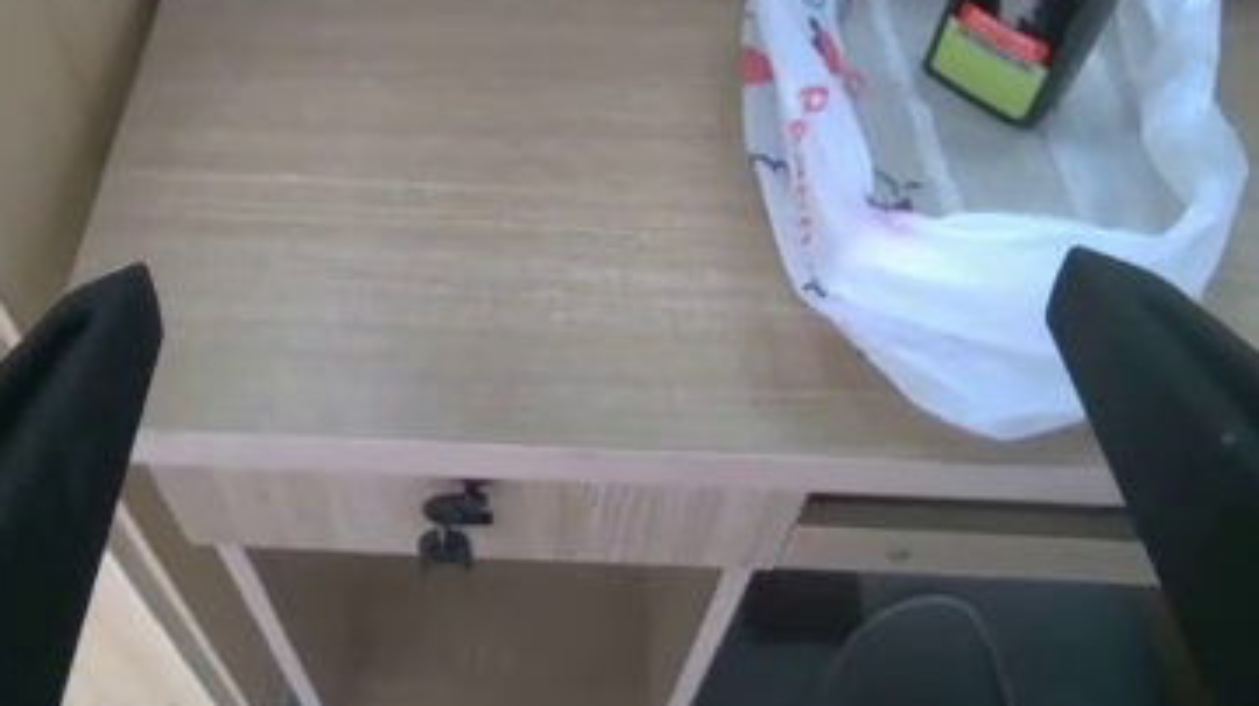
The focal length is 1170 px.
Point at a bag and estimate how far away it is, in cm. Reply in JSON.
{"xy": [966, 221], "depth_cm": 38.7}
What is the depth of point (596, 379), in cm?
46.6
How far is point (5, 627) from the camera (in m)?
0.092
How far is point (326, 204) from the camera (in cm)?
51.5
